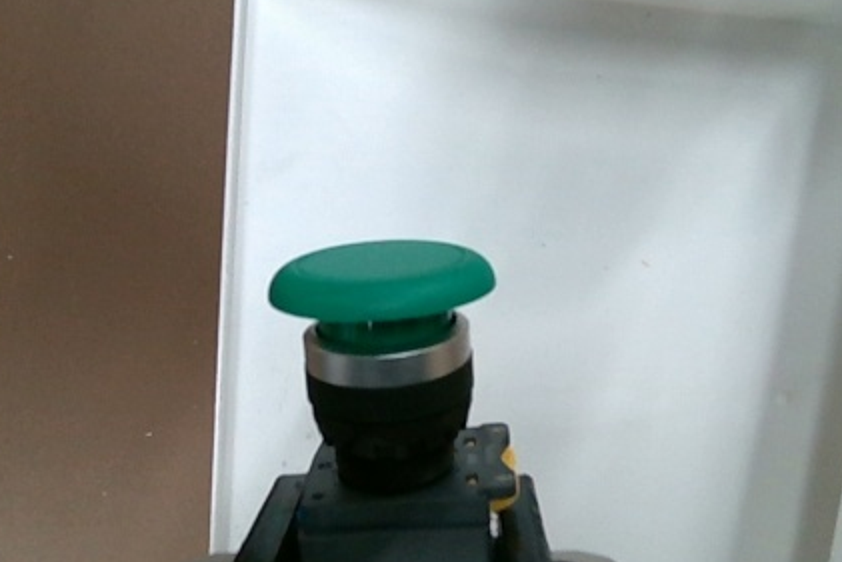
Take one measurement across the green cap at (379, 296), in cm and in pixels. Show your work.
Actual size: about 3.8 cm
Opposite edges: (273, 305), (492, 287)
Size in the image = sqrt((492 - 273)^2 + (305 - 287)^2) = 220 px
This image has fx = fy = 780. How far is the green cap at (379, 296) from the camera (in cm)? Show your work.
Distance from the camera = focal length * actual size / size in the image = 780 * 3.8 / 220 = 13.5 cm
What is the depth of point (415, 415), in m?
0.131
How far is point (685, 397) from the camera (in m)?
0.266
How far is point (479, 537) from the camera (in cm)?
13.2
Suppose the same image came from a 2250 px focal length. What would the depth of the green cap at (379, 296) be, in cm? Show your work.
Distance from the camera = focal length * actual size / size in the image = 2250 * 3.8 / 220 = 38.9 cm
